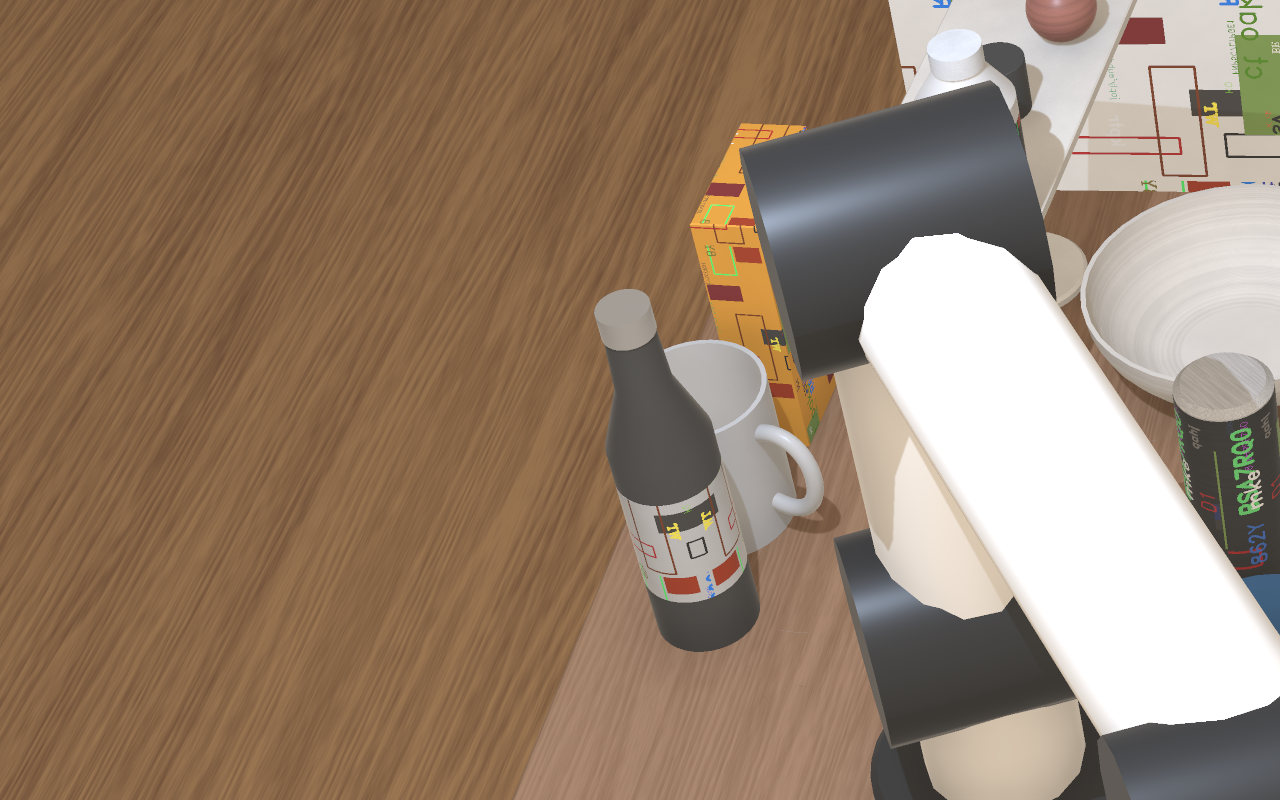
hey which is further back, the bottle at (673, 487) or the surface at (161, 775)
the surface at (161, 775)
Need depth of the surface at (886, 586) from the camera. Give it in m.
1.47 meters
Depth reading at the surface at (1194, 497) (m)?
1.65 meters
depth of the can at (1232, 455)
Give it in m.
1.61 meters
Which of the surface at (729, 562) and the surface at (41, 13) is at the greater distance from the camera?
the surface at (41, 13)
